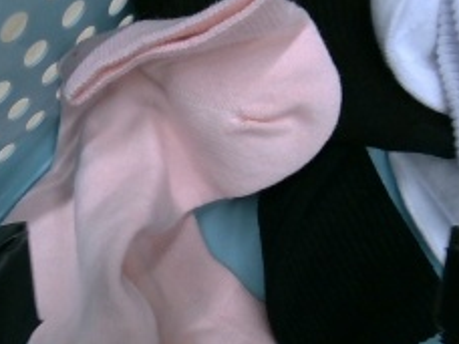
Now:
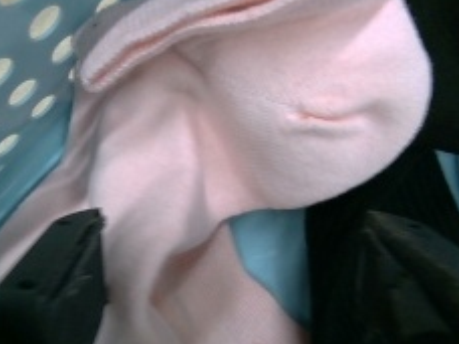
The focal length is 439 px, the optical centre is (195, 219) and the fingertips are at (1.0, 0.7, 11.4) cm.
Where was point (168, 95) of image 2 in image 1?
[137, 108]
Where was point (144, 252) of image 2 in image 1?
[118, 232]
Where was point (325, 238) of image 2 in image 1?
[270, 221]
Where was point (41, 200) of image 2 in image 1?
[34, 200]
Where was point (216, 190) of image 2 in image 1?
[181, 185]
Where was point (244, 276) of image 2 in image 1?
[209, 259]
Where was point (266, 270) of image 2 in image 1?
[229, 253]
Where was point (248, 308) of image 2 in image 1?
[213, 286]
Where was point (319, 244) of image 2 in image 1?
[267, 227]
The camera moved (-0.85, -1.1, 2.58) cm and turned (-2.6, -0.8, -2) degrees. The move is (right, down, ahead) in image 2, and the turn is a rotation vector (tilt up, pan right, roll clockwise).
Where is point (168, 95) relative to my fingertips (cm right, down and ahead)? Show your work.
Match in image 1: (137, 108)
Lens distortion: small
Without the rotation = (137, 108) rotated by (2.6, 0.8, 2) degrees = (147, 85)
Disparity in x = 147 - 168 = -21 px
Pixels from centre = 147 - 195 = -48 px
Depth = (focal length · move right - pixels from centre · move ahead) / disparity = (439 · (-0.85) - (-48) · 2.58) / (-21) = (-373.15 - (-123.84)) / (-21) = -249.31 / (-21) = 11.9 cm
Right of the camera = (x - centre x) · depth / focal length = (168 - 195) · 11.9 / 439 = -0.7 cm
Down from the camera = (y - centre y) · depth / focal length = (95 - 219) · 11.9 / 439 = -3.4 cm
From the fingertips = (right, down, depth) - fingertips = (-0.7, -3.4, 11.9) - (1.0, 0.7, 11.4) = (-1.7, -4.1, 0.5) cm
Would closing now pinch that exact spot? no
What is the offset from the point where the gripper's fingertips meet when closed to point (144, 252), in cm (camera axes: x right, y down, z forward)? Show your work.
Match in image 1: (118, 232)
Lens distortion: small
Without the rotation = (118, 232) rotated by (2.6, 0.8, 2) degrees = (124, 209)
Disparity in y = 209 - 252 = -43 px
Pixels from centre = 209 - 219 = -10 px
Depth = (focal length · move down - pixels from centre · move ahead) / disparity = (439 · (-1.1) - (-10) · 2.58) / (-43) = (-482.9 - (-25.8)) / (-43) = -457.1 / (-43) = 10.6 cm
Right of the camera = (x - centre x) · depth / focal length = (144 - 195) · 10.6 / 439 = -1.2 cm
Down from the camera = (y - centre y) · depth / focal length = (252 - 219) · 10.6 / 439 = 0.8 cm
From the fingertips = (right, down, depth) - fingertips = (-1.2, 0.8, 10.6) - (1.0, 0.7, 11.4) = (-2.2, 0.1, -0.8) cm
Would closing now pinch that exact spot? maybe
